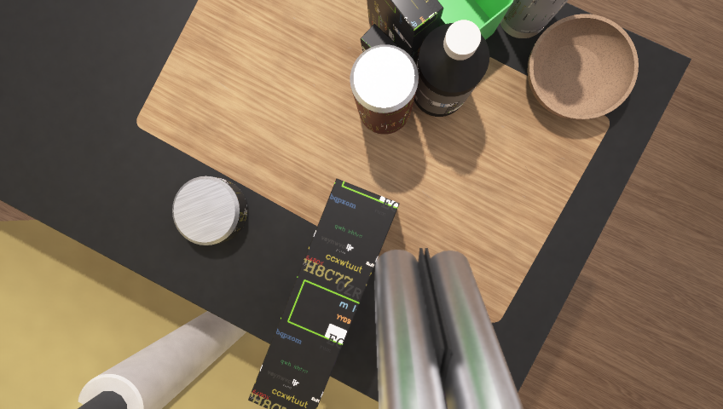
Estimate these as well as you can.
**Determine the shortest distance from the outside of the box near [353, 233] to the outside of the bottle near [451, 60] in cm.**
12 centimeters

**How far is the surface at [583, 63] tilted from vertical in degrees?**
90°

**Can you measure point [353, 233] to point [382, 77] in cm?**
15 centimeters

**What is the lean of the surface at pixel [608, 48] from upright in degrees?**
45°

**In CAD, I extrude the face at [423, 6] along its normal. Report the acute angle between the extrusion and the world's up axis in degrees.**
0°

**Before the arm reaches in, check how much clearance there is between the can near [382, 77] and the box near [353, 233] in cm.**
7 centimeters

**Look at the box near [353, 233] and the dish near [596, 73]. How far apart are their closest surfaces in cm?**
20 centimeters

